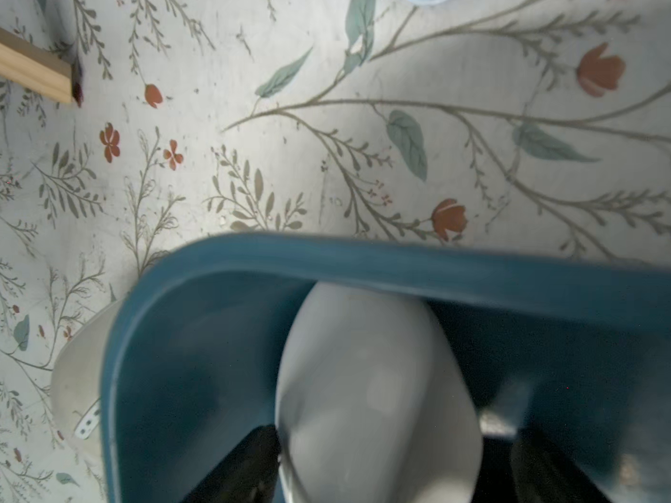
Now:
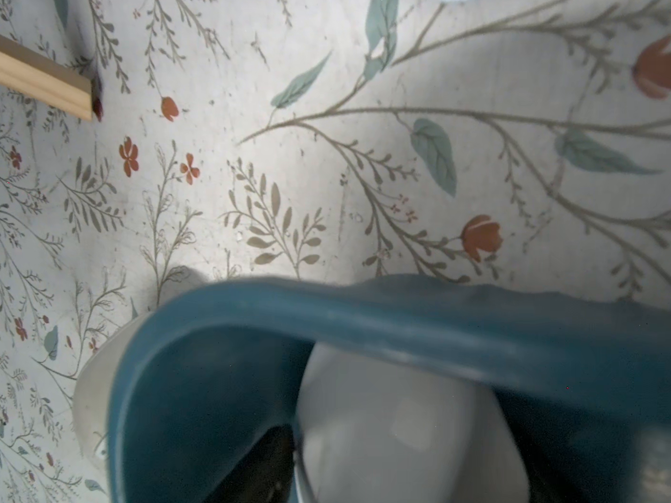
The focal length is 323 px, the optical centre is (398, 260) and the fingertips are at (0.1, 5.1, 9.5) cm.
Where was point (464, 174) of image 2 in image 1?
[434, 162]
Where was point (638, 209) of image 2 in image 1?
[581, 192]
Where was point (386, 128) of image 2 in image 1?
[363, 118]
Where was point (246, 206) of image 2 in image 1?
[229, 191]
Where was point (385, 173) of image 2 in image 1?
[363, 160]
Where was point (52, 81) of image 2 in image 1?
[30, 63]
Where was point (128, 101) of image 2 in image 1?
[110, 87]
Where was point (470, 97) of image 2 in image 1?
[439, 92]
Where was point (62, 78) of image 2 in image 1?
[41, 61]
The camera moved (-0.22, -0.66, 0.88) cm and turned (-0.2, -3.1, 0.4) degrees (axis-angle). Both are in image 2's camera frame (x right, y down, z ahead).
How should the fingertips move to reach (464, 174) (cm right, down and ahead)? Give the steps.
Same point in image 1: (434, 162)
Lens distortion: small, but non-square pixels can throw off triangulation
Estimated depth ≈ 9.2 cm
Right of the camera ≈ 1.9 cm
Down from the camera ≈ -2.3 cm
Offset = (right, down, depth) − fingertips = (1.9, -2.3, 9.2) − (0.1, 5.1, 9.5) = (1.8, -7.4, -0.3) cm
Would the fingertips close on that exact spot? no
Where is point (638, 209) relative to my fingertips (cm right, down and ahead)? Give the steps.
Same point in image 1: (581, 192)
Lens distortion: small
With the camera's turn undone = (581, 192) rotated by (0.2, 3.1, -0.4) degrees = (604, 187)
Parallax in x = 604 − 638 = -34 px
Pixels from centre = 604 − 398 = 206 px
Depth = (focal length × move right − pixels from centre × move ahead) / parallax = (323 × (-0.22) − 206 × 0.88) / (-34) = (-71.06 − 181.28) / (-34) = -252.34 / (-34) = 7.4 cm
Right of the camera = (x − centre x) × depth / focal length = (638 − 398) × 7.4 / 323 = 5.5 cm
Down from the camera = (y − centre y) × depth / focal length = (209 − 260) × 7.4 / 323 = -1.2 cm
Offset = (right, down, depth) − fingertips = (5.5, -1.2, 7.4) − (0.1, 5.1, 9.5) = (5.4, -6.3, -2.1) cm
Would the fingertips close on that exact spot? no
